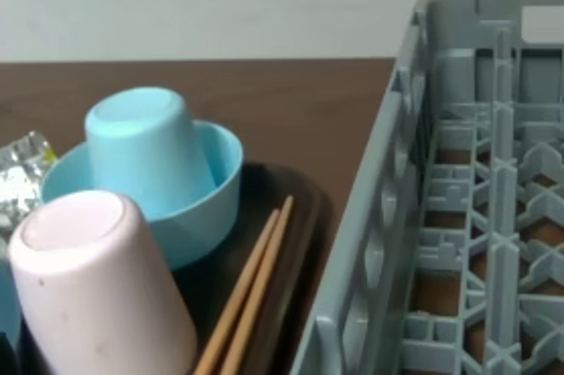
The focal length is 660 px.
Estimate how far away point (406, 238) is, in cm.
33.1
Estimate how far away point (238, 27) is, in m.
0.632
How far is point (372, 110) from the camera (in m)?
0.525
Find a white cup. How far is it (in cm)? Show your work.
Pixel: (104, 311)
Edge pixels: (29, 326), (172, 281)
Size in the image = √((172 - 29)² + (326 - 281)²) = 150 px
True size ≈ 6.2 cm
Distance = focal length × true size / size in the image = 660 × 6.2 / 150 = 27.3 cm
